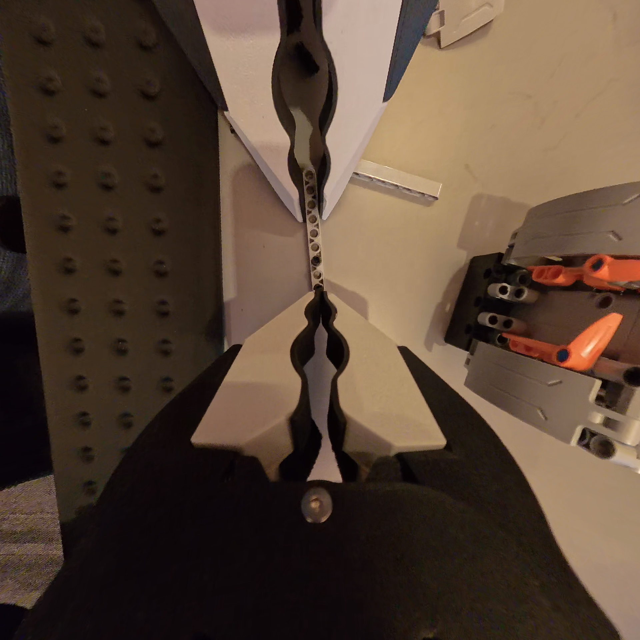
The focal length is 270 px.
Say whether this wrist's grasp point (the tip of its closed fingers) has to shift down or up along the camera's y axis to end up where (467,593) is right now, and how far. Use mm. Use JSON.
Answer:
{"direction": "down", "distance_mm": 56}

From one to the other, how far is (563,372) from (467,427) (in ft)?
0.19

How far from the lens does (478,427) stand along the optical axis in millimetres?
68

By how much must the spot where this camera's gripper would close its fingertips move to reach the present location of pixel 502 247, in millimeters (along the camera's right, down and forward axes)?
(114, -31, 16)

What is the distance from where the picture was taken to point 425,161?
0.526 ft

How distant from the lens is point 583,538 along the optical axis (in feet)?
0.64

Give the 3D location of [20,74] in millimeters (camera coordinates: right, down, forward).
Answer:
(-144, -118, 129)

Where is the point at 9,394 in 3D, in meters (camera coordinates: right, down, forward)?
(-0.184, 0.045, 0.160)

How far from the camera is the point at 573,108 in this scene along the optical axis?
0.520ft

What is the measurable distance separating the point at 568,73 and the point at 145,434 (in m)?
0.27

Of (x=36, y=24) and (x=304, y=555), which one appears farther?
(x=36, y=24)

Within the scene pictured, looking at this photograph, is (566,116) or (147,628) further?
(566,116)

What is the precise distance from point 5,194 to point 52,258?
0.162ft

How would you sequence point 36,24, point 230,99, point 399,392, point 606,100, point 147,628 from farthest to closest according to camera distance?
point 606,100 > point 36,24 > point 230,99 > point 399,392 > point 147,628

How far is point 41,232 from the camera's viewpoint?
0.14m

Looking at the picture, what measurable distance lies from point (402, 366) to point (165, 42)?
0.608 feet

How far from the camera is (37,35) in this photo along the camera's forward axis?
5.00 inches

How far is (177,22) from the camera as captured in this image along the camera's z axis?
8.3cm

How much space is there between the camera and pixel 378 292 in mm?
170

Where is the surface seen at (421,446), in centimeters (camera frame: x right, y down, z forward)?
(2.4, 3.0, 6.4)

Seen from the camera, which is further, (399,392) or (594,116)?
(594,116)

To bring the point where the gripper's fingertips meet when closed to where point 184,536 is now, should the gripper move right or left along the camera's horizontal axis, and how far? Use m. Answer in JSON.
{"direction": "left", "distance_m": 0.023}

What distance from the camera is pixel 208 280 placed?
0.15 m

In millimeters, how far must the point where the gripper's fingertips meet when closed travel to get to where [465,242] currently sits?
97

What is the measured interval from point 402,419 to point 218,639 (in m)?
0.05

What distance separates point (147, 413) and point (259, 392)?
0.384 feet

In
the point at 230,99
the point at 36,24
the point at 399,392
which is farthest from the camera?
the point at 36,24
